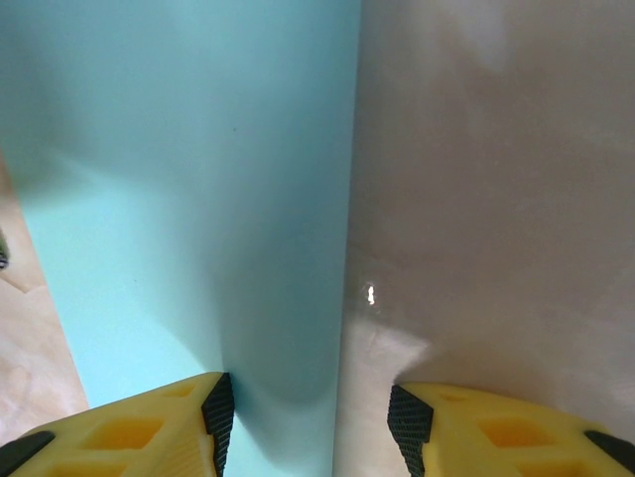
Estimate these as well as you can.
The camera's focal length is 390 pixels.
Distance of the spot at pixel (422, 271) from the lens in centimetres? Format: JSON
Answer: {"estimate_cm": 7.2}
Depth estimate for the spot at pixel (178, 30), please. (in centimetres) Format: JSON
Answer: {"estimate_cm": 6.7}
Depth to the spot at pixel (452, 270), please. (in centimetres) Format: JSON
Answer: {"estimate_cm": 7.0}
